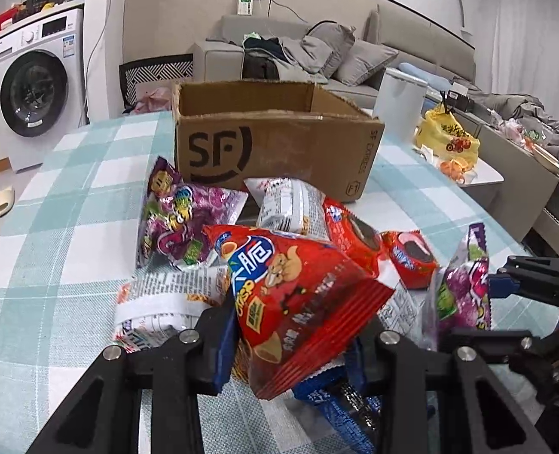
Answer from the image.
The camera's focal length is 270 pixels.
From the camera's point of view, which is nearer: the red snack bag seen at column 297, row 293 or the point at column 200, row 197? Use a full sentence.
Of the red snack bag seen at column 297, row 293 and the point at column 200, row 197, nearest the camera position is the red snack bag seen at column 297, row 293.
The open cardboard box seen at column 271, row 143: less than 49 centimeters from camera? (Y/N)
Y.
